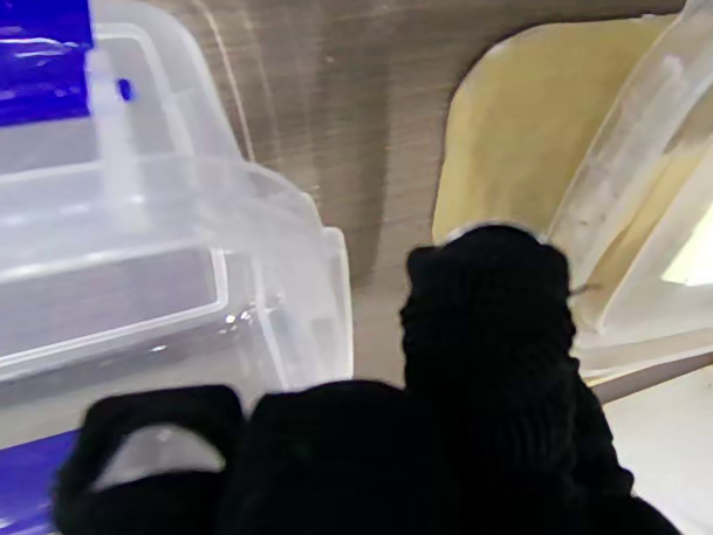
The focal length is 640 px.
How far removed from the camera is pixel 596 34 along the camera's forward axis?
16.5 cm

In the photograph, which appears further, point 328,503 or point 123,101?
point 123,101

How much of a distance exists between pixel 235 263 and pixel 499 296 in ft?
0.449

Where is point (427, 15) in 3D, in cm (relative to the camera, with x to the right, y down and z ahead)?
(1.7, -5.9, 14.9)

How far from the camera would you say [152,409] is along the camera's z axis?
0.072 m

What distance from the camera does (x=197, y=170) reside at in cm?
8.8

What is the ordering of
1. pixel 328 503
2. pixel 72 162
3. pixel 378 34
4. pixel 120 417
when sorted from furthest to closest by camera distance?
pixel 378 34
pixel 72 162
pixel 120 417
pixel 328 503

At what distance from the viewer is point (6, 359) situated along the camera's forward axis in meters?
0.199

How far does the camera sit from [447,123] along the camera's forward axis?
0.176 meters

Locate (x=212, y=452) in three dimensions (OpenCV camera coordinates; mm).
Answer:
(-14, 19, 68)

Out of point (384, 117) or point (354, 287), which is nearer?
point (384, 117)

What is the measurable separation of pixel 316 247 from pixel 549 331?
4.3 centimetres

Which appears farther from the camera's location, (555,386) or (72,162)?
(72,162)

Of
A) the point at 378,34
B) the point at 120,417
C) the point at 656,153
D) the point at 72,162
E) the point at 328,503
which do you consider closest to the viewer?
the point at 328,503

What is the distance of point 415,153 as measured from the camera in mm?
182

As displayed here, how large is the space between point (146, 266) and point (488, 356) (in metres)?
0.140

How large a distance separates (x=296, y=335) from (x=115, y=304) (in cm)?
9.7

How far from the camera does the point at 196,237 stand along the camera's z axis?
87mm

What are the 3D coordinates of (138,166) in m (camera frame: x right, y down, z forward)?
(-0.027, -0.013, 0.086)

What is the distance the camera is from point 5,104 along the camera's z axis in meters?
0.093

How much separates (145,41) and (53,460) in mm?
130

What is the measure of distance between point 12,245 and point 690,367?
18.00 inches

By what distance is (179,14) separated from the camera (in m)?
0.133
